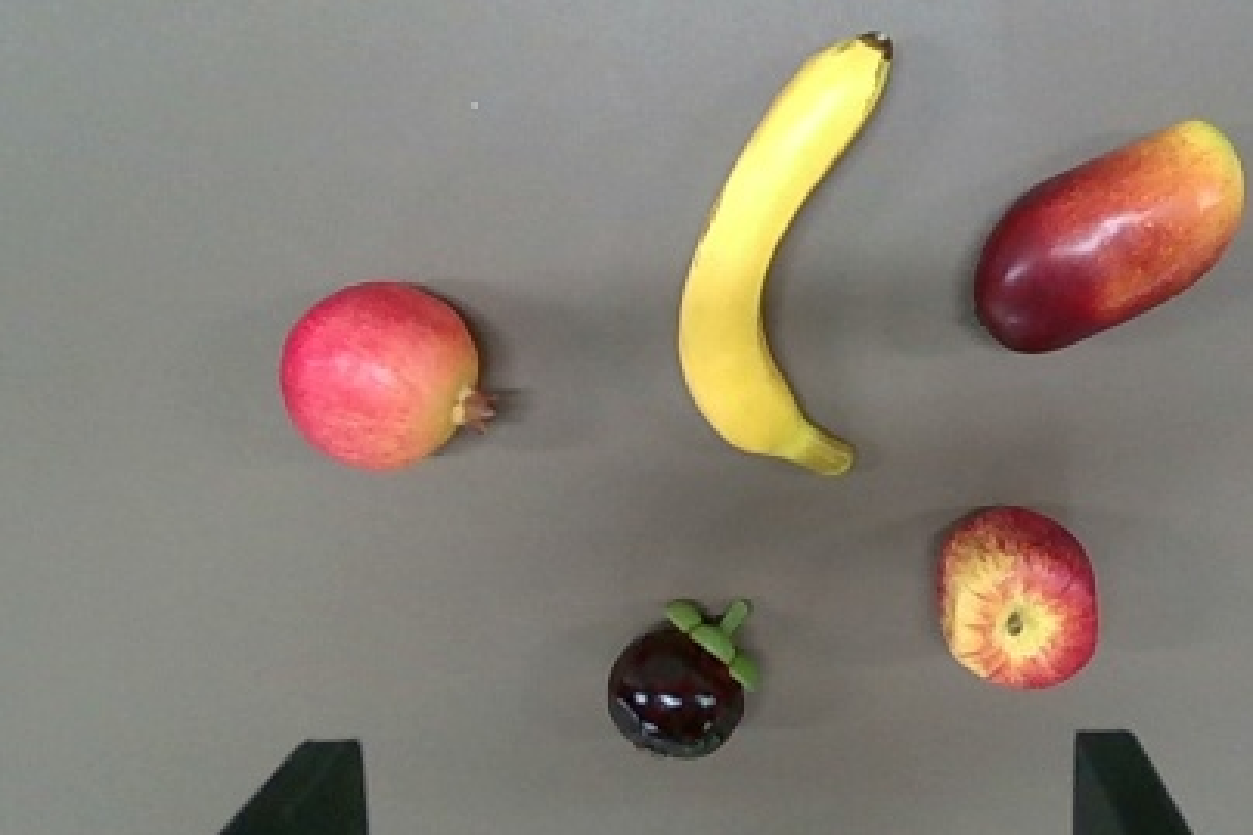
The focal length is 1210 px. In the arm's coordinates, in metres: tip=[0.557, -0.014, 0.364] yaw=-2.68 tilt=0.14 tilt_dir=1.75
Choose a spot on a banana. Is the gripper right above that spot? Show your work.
Banana: pixel (755, 259)
Spot straight below the gripper: (813, 260)
Error right in the image ≈ -0.022 m
Error up in the image ≈ 0.007 m
Image right, in the arm's axes = (cos(yaw), sin(yaw)) = (cos(-2.68), sin(-2.68)) = (-0.895, -0.445)
Image up, in the arm's axes = (-sin(yaw), cos(yaw)) = (0.445, -0.895)
Move = error right × image right + error up × image up = -0.022 × (-0.895, -0.445) + 0.007 × (0.445, -0.895) = (0.023, 0.004) m
Target = tip + move = (0.557, -0.014) + (0.023, 0.004) = (0.580, -0.010) m
Length of the move = √(0.023² + 0.004²) = 0.023 m
Lined up (within 0.02 m)? 0.023 ≥ 0.02, so no
